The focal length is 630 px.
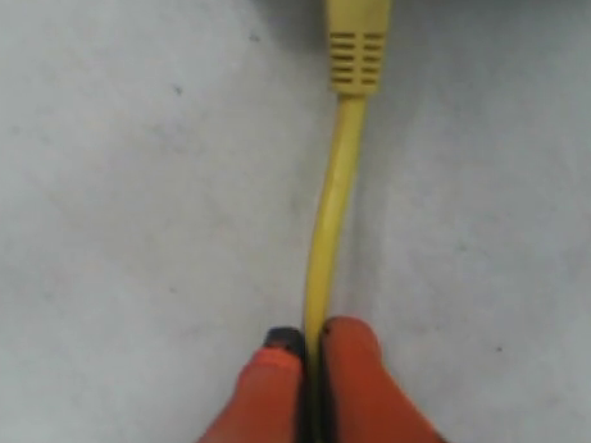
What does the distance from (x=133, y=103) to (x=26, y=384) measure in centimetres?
6.4

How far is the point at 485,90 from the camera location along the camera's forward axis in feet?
0.44

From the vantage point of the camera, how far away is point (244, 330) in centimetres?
13.9

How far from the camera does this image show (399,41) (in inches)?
5.16

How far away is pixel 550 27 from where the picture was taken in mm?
132

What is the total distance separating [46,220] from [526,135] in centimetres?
10.3

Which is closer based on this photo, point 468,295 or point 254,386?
point 254,386

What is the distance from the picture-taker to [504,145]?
0.14 m

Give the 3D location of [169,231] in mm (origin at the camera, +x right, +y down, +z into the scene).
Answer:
(-27, 2, 134)

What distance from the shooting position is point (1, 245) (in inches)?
5.24

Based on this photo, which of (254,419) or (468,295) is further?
(468,295)

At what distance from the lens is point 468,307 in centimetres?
14.1

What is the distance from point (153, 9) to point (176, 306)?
6.2 cm

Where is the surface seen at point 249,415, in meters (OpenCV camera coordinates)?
(-0.006, 0.026, 0.086)

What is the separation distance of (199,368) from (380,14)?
8.3cm

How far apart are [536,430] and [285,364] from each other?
3.05 inches

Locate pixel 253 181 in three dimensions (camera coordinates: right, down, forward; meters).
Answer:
(-0.009, -0.009, 0.134)

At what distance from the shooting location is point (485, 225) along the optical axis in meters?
0.14

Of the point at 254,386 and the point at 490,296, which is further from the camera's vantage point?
the point at 490,296

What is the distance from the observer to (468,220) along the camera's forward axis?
0.14 meters

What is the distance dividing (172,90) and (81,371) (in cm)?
6.3
